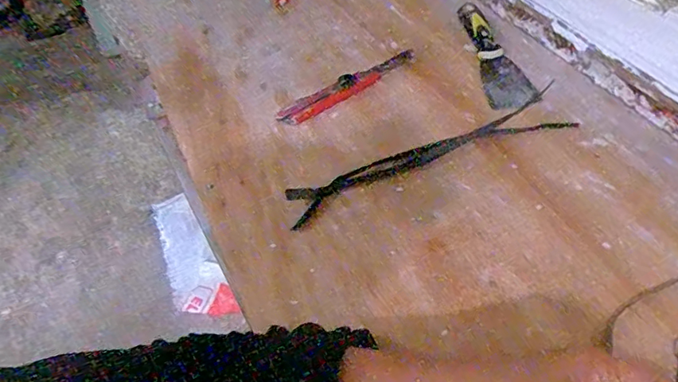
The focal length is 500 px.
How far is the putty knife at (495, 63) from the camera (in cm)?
62.2
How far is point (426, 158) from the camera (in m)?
0.521
